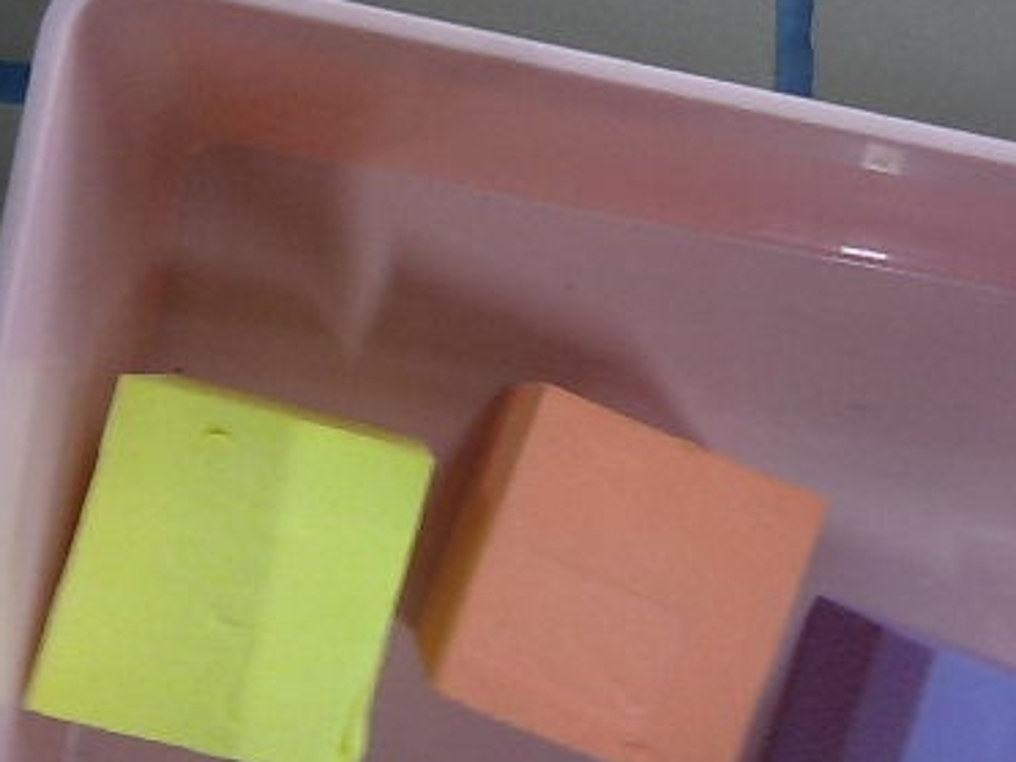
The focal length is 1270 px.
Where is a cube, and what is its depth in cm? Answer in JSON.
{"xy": [225, 602], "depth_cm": 23.3}
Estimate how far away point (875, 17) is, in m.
0.327
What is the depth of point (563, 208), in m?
0.310
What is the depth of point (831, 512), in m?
0.313
